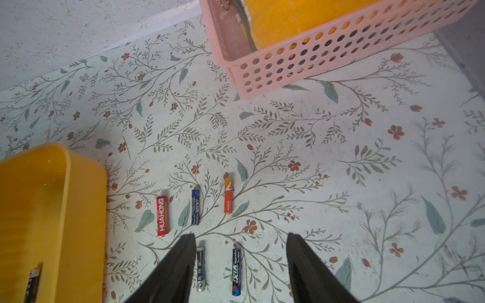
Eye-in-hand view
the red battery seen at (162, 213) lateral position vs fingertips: Left by 4 in
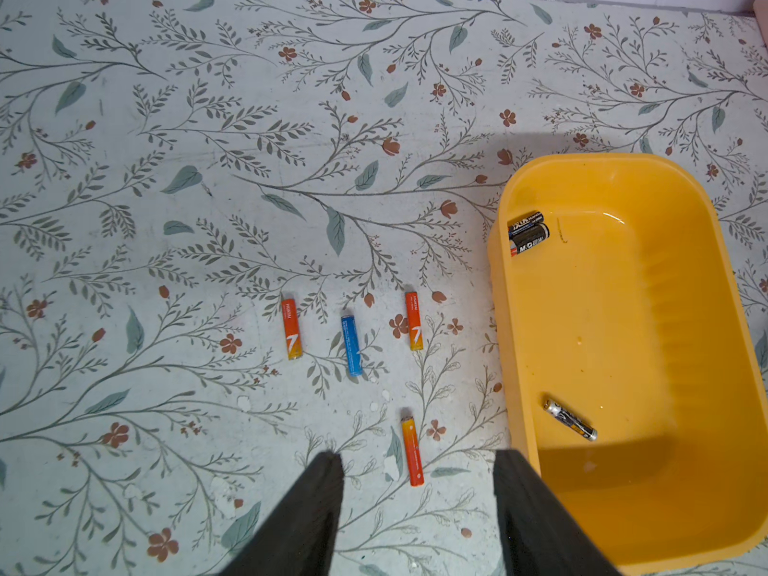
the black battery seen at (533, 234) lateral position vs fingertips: Right by 3 in
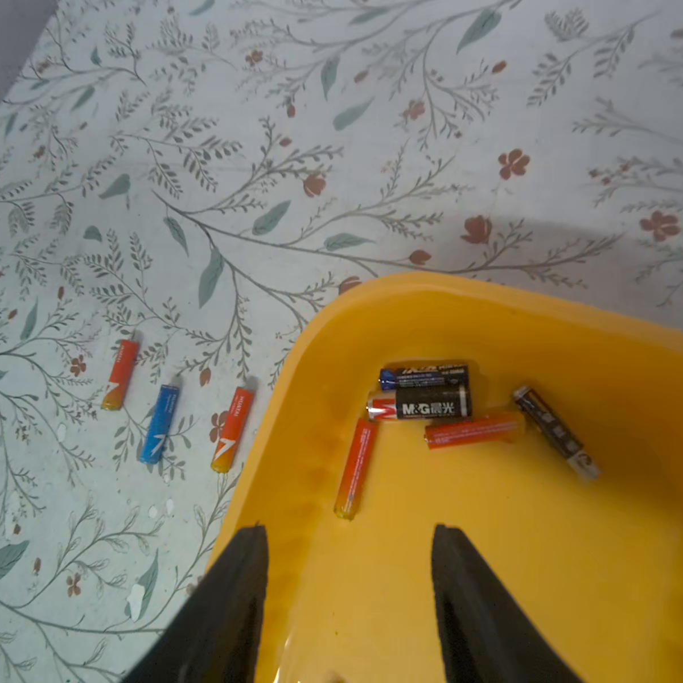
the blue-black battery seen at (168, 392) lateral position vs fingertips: Left by 4 in
